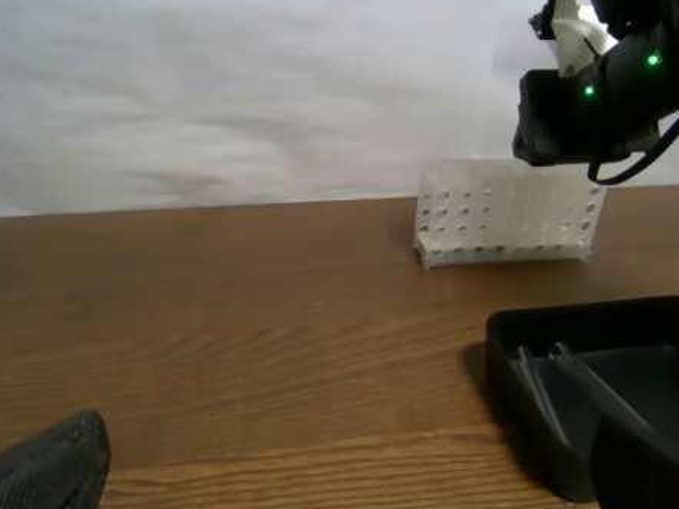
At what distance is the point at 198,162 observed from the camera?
0.600 meters

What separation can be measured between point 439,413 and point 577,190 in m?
0.273

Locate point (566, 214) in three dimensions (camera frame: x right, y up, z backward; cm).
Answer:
(22.4, 3.9, -48.4)

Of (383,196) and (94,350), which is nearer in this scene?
(94,350)

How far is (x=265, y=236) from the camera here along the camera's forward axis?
1.831 ft

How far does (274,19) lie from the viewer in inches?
20.96

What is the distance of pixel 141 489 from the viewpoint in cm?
27.9

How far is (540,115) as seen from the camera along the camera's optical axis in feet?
1.183

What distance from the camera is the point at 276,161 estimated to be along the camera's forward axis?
2.008 feet

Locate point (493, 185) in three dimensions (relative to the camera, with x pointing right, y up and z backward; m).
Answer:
(0.144, 0.064, -0.459)

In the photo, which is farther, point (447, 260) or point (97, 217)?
point (97, 217)

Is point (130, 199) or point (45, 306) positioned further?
point (130, 199)

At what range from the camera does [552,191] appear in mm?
469

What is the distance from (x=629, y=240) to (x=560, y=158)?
257mm

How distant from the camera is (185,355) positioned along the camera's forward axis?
381 millimetres

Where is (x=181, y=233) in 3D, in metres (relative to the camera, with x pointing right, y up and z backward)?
(-0.178, 0.024, -0.561)

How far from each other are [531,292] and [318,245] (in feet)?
0.729

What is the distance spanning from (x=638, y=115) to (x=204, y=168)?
0.463m

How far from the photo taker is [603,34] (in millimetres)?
340

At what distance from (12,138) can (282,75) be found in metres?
0.310

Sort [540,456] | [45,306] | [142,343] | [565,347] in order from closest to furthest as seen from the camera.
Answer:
[540,456]
[565,347]
[142,343]
[45,306]

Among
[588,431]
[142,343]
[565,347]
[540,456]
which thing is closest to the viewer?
[540,456]

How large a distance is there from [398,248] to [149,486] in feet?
1.101
